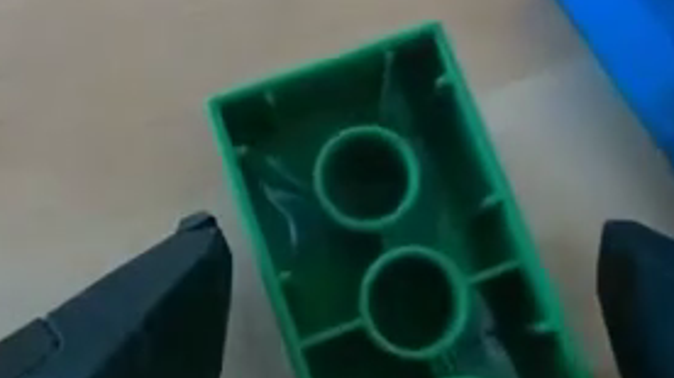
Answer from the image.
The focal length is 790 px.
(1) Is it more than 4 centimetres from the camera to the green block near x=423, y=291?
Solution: Yes.
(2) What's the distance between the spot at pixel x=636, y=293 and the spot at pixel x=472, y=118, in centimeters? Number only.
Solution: 2.9
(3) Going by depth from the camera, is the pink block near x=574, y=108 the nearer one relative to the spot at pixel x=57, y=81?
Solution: No pink block visible.
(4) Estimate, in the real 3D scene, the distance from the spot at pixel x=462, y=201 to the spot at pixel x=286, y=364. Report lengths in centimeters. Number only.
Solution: 3.4
